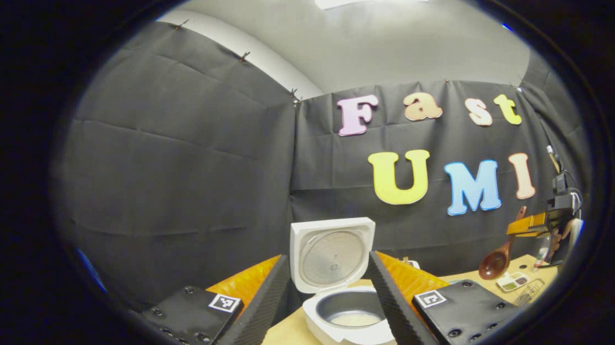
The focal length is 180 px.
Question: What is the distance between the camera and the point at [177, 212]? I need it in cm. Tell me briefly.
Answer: The point at [177, 212] appears at a camera distance of 56.2 cm.

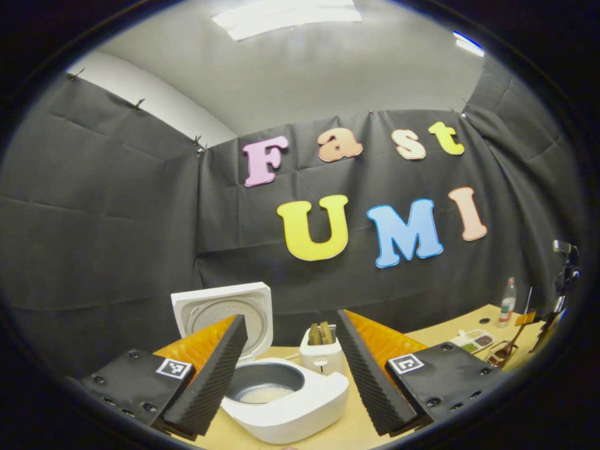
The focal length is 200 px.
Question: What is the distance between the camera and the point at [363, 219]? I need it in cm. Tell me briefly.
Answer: The point at [363, 219] appears at a camera distance of 90.2 cm.

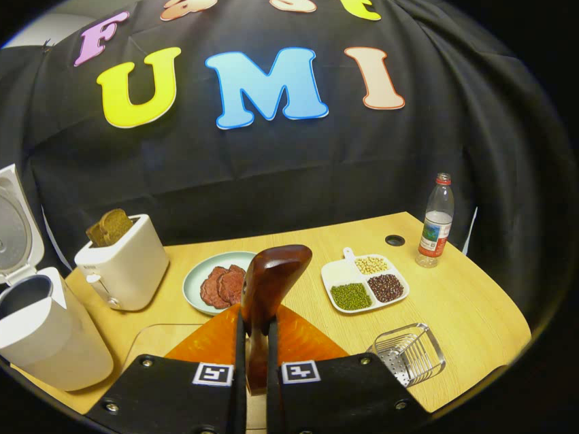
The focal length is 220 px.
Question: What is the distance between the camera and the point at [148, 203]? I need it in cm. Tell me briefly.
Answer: The point at [148, 203] appears at a camera distance of 65.4 cm.

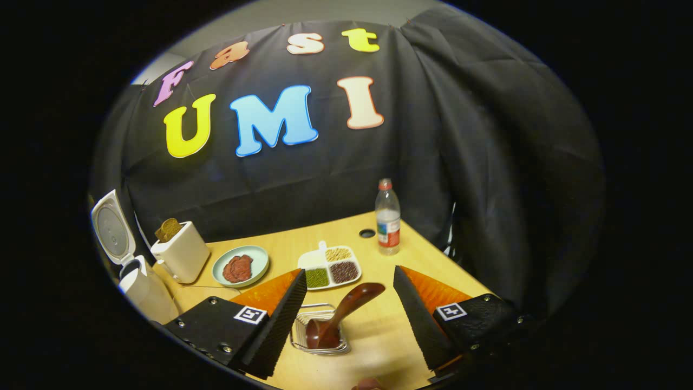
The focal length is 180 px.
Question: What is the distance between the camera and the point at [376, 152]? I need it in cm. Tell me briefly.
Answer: The point at [376, 152] appears at a camera distance of 74.0 cm.

